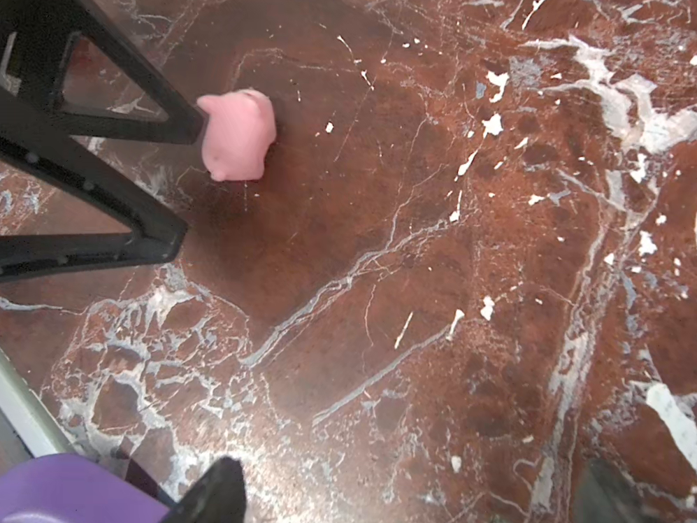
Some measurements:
Operator: Suppose the marble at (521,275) and the pink pig trade spots. Would the marble then be the one farther right in the image? Return JSON.
Robot: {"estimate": "no"}
Operator: Using clock directions with 12 straight ahead, is the pink pig nearer 3 o'clock or 9 o'clock for someone in front of the camera facing it? Return JSON.
Robot: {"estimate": "3 o'clock"}
Operator: If you pan a magnifier upward starting at the photo's bottom edge, which of the pink pig or the marble does it pass over first? Return JSON.
Robot: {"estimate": "the marble"}
Operator: Plotting raw top-origin pixel (x, y) centers on a standard y-up chart, which point sits nearer the chart's top, the marble or the pink pig? Return JSON.
Robot: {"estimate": "the marble"}
Operator: Which thirds line could the marble reach without crossing the centre of the frame: left or right? Return JSON.
Robot: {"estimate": "right"}
